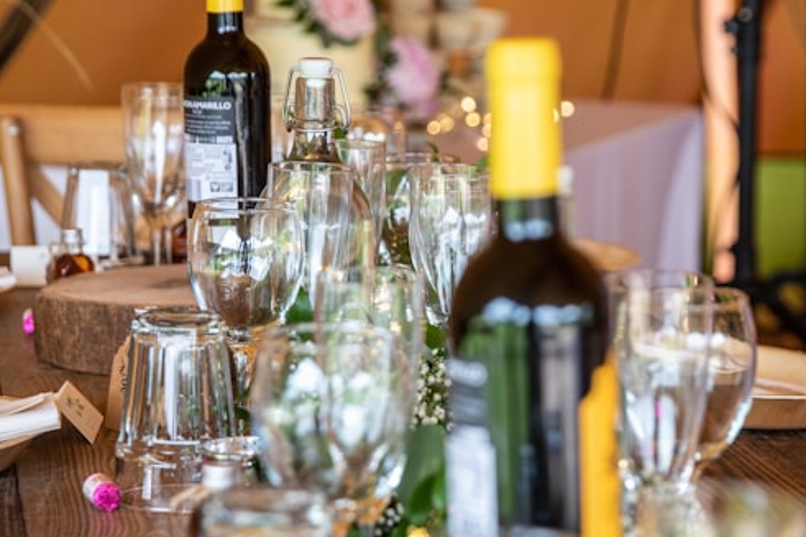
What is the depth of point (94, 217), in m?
1.958
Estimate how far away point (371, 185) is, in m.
1.517
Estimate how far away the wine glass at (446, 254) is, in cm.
131.1
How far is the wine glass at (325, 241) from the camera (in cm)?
127.0
